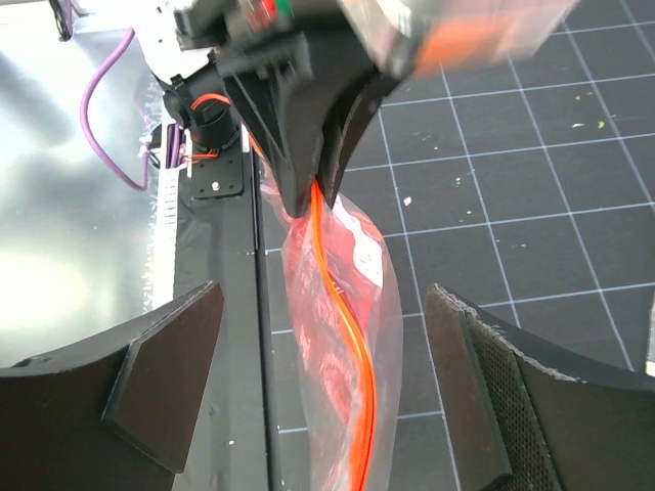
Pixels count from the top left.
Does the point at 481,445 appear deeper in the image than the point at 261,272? Nope.
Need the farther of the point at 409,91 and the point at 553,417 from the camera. The point at 409,91.
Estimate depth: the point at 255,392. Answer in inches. 17.6 in.
